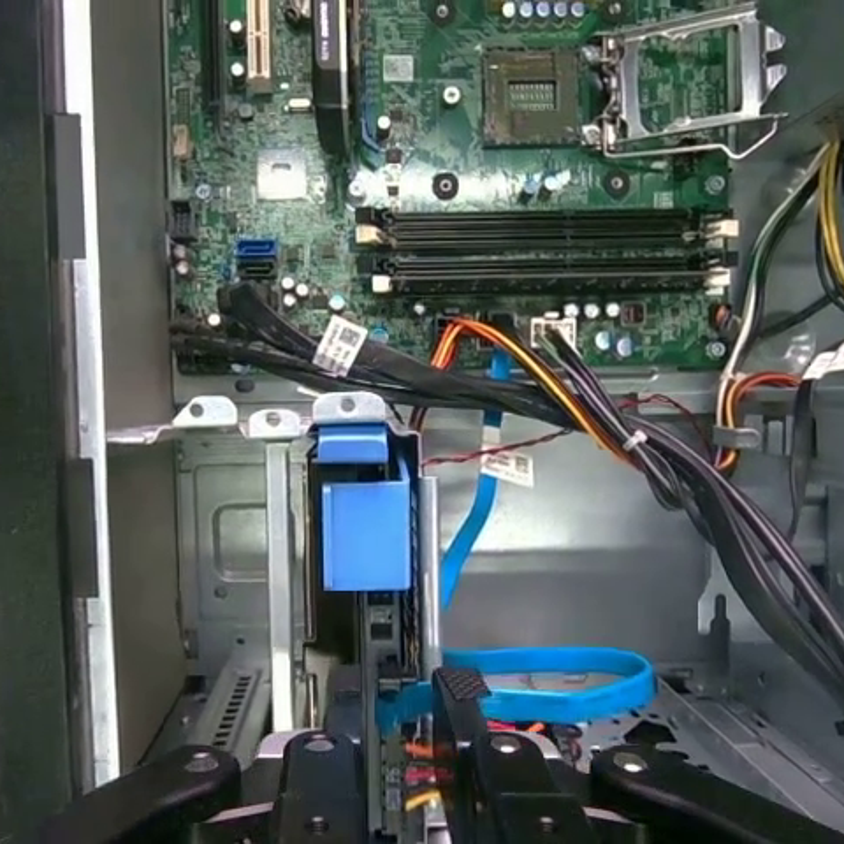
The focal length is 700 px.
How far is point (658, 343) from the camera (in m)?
0.308
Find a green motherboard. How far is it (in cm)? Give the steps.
Pixel: (385, 206)
Edges: (169, 184), (727, 184)
Size in the image = 727 - 169 = 558 px
Real size: about 24.3 cm
Distance = focal length * real size / size in the image = 700 * 24.3 / 558 = 30.5 cm
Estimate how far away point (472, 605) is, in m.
0.330
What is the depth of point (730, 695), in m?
0.314
